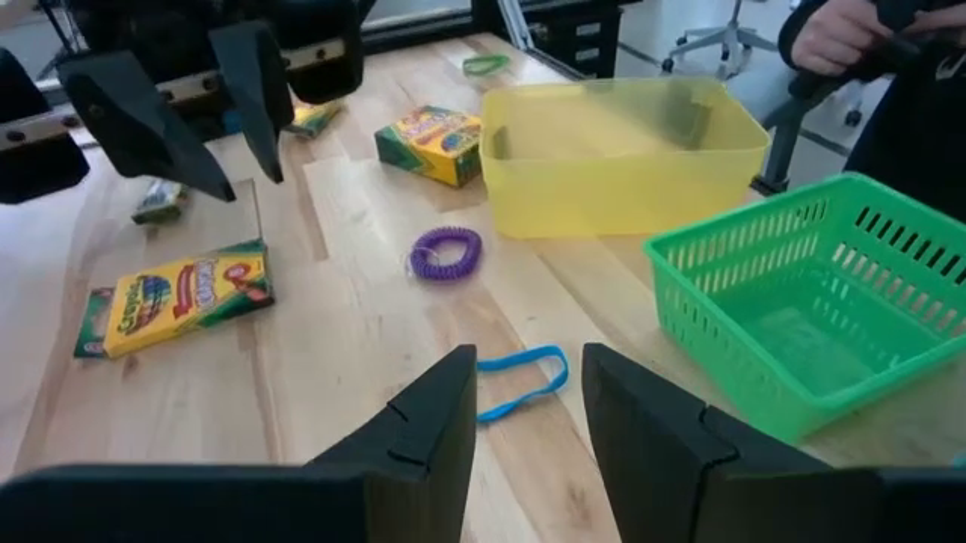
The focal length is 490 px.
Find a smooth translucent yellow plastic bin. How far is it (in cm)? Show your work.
Location: (575, 187)
Opposite edges: (482, 162), (764, 151)
Span in the image = √((764 − 482)² + (162 − 151)²) = 282 px
Real span ≈ 17.3 cm
Distance from the camera = focal length × real span / span in the image = 490 × 17.3 / 282 = 30.1 cm
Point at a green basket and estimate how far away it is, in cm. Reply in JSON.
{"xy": [809, 288], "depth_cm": 30.1}
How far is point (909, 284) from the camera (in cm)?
26.9
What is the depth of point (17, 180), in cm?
22.3
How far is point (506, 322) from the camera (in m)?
0.295
